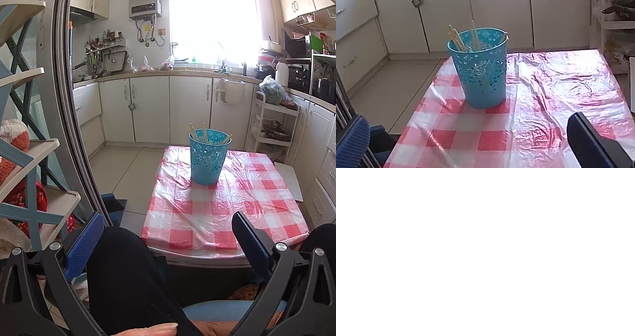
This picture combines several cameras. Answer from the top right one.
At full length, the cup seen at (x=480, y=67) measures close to 19.2 centimetres.
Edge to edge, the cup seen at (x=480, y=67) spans 11.5 centimetres.
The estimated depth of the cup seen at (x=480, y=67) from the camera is 50.2 centimetres.
